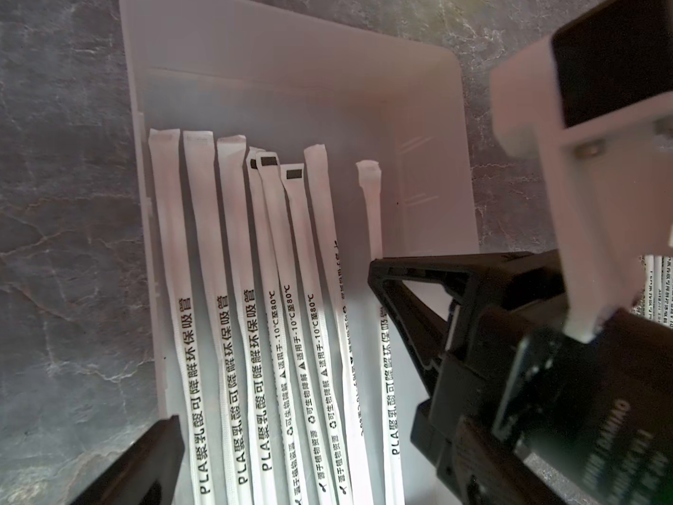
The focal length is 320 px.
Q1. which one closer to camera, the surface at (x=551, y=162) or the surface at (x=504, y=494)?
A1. The surface at (x=504, y=494).

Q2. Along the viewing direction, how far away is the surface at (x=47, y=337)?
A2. Roughly 135mm.

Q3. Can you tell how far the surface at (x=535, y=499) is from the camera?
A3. Roughly 67mm.

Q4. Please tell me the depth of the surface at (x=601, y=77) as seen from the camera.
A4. Roughly 87mm.

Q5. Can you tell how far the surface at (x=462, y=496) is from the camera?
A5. Roughly 92mm.

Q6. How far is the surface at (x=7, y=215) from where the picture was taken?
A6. Roughly 131mm.

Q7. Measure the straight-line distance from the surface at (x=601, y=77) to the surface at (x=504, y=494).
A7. Roughly 99mm.

